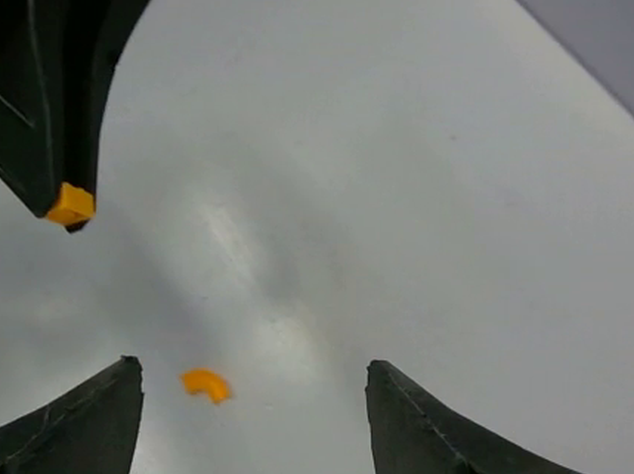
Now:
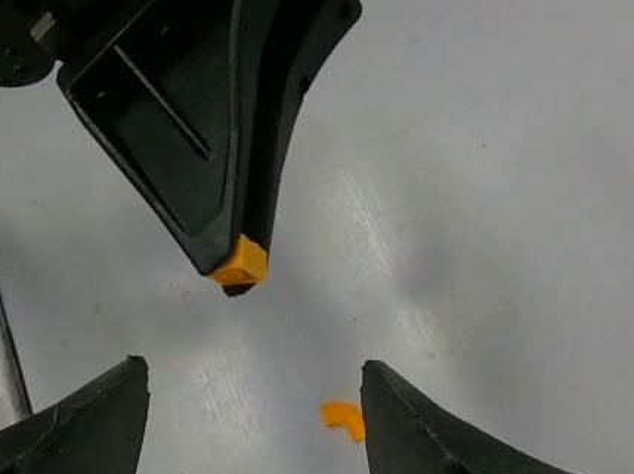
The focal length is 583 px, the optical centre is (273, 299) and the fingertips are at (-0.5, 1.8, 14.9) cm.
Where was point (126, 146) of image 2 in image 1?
out of view
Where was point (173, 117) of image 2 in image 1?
[1, 100]
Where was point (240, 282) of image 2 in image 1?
[74, 221]
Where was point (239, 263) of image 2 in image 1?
[66, 204]
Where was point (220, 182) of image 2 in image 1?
[42, 144]
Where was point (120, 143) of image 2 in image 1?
out of view
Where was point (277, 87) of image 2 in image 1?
[86, 66]
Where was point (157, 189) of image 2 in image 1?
out of view
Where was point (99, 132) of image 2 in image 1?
out of view
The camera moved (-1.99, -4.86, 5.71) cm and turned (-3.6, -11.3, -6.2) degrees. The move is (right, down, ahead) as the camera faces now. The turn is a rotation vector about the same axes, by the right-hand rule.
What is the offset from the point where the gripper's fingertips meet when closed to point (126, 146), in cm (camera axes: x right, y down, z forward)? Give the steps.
Match in image 1: out of view, so can't triangulate
Estimated depth ≈ 18.9 cm
Right of the camera = (x - centre x) · depth / focal length = (126 - 273) · 18.9 / 583 = -4.8 cm
Down from the camera = (y - centre y) · depth / focal length = (146 - 299) · 18.9 / 583 = -5.0 cm
Offset = (right, down, depth) - fingertips = (-4.8, -5.0, 18.9) - (-0.5, 1.8, 14.9) = (-4.3, -6.8, 4.0) cm
Between the fingers? no
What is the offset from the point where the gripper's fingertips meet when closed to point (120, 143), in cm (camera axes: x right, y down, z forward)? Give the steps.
Match in image 1: out of view, so can't triangulate
Estimated depth ≈ 18.9 cm
Right of the camera = (x - centre x) · depth / focal length = (120 - 273) · 18.9 / 583 = -5.0 cm
Down from the camera = (y - centre y) · depth / focal length = (143 - 299) · 18.9 / 583 = -5.1 cm
Offset = (right, down, depth) - fingertips = (-5.0, -5.1, 18.9) - (-0.5, 1.8, 14.9) = (-4.5, -6.9, 4.0) cm
Between the fingers? no
